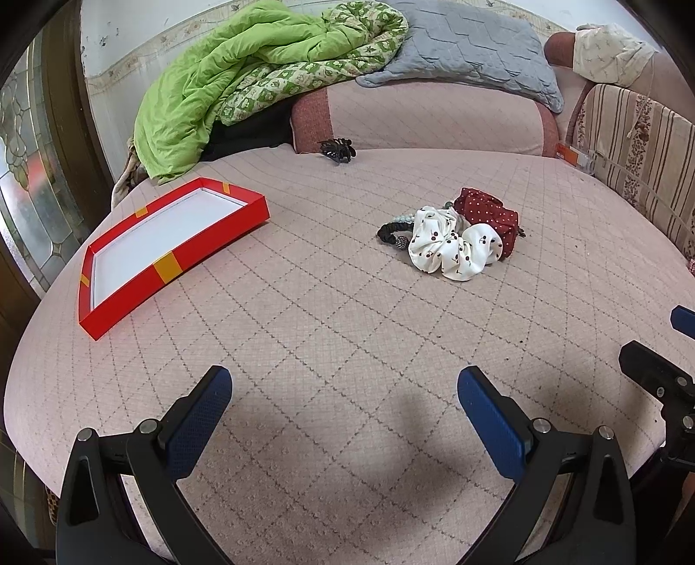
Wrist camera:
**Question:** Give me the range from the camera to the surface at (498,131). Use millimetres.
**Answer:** approx. 542 mm

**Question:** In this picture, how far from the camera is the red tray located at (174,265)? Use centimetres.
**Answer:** approx. 24.0 cm

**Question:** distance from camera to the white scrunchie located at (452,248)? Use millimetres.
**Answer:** approx. 208 mm

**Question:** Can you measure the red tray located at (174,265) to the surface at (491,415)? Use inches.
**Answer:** approx. 11.5 in

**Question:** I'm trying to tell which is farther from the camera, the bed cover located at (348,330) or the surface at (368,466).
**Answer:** the bed cover located at (348,330)

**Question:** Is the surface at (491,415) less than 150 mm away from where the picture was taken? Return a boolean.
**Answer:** true

